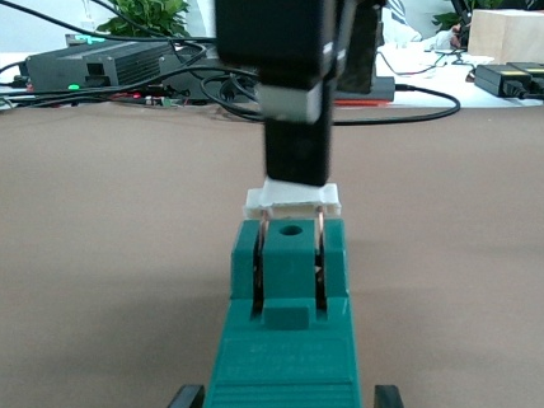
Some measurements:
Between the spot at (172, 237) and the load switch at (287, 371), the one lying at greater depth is the spot at (172, 237).
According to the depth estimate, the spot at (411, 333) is 19.9 cm from the camera.
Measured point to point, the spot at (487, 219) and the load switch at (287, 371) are 20.8 cm apart.
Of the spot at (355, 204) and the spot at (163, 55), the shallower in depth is the spot at (355, 204).
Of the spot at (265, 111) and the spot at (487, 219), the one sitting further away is the spot at (487, 219).
